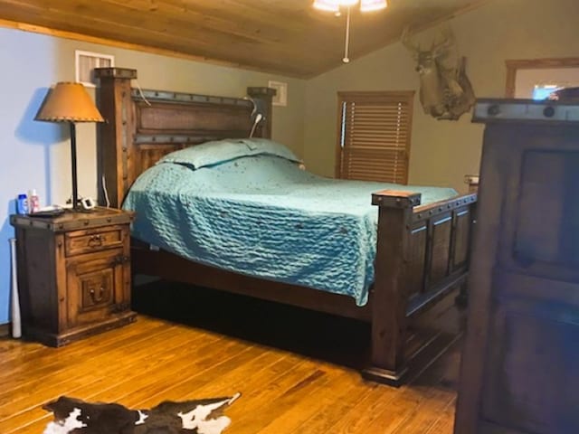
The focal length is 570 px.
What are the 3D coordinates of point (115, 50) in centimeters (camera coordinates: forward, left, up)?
(392, 119, 114)

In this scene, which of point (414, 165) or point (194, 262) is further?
point (414, 165)

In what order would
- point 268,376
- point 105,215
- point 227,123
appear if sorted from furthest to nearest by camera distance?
1. point 227,123
2. point 105,215
3. point 268,376

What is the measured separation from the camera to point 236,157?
13.6 ft

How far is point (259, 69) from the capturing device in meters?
5.20

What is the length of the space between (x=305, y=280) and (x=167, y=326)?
109 cm

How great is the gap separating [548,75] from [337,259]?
3.03 meters

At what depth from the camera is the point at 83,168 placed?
384cm

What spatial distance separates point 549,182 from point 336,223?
1621mm

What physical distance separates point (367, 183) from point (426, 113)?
1219 millimetres

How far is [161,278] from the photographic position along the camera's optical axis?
421 cm

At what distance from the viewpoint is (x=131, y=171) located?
3.96 meters

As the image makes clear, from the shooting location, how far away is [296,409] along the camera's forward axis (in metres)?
2.60

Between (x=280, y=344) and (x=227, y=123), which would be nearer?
(x=280, y=344)

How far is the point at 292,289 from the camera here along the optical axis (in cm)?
323

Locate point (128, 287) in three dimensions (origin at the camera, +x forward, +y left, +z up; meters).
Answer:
(3.64, 1.03, -0.45)

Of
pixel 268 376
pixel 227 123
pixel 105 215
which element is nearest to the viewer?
pixel 268 376

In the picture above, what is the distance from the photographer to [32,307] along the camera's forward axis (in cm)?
337

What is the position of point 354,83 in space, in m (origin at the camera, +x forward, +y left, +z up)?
(5.71, -0.65, 1.33)

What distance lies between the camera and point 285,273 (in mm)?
3131

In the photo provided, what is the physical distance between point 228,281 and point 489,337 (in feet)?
7.11

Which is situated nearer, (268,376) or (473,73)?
(268,376)

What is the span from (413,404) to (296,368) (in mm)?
667
